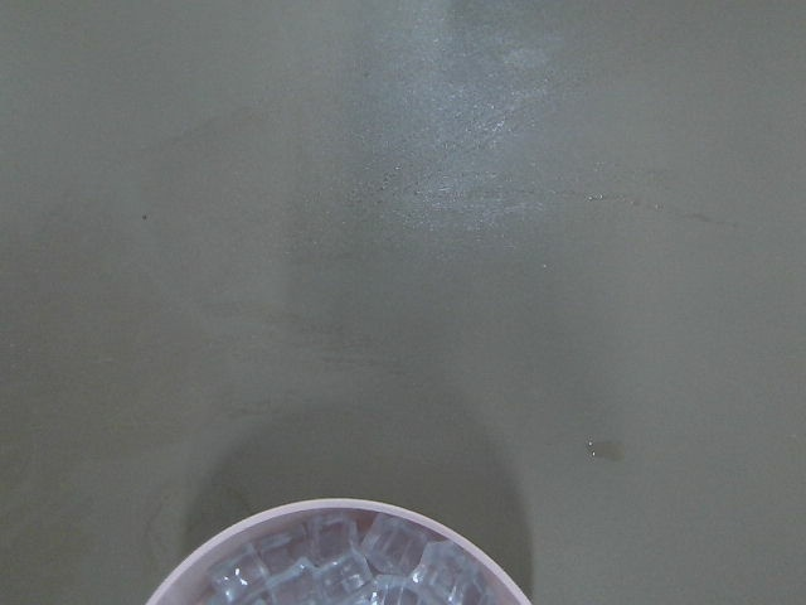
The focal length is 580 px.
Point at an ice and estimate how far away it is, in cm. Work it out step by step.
Location: (393, 545)
Opposite edges: (366, 533), (420, 558)
Span in the image = sqrt((420 - 366)^2 + (558 - 533)^2) = 60 px
Actual span: about 2.8 cm
Distance from the camera = focal length * actual span / span in the image = 580 * 2.8 / 60 = 27.1 cm
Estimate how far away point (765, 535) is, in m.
0.33
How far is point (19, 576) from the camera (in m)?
0.35
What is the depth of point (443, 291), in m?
0.36
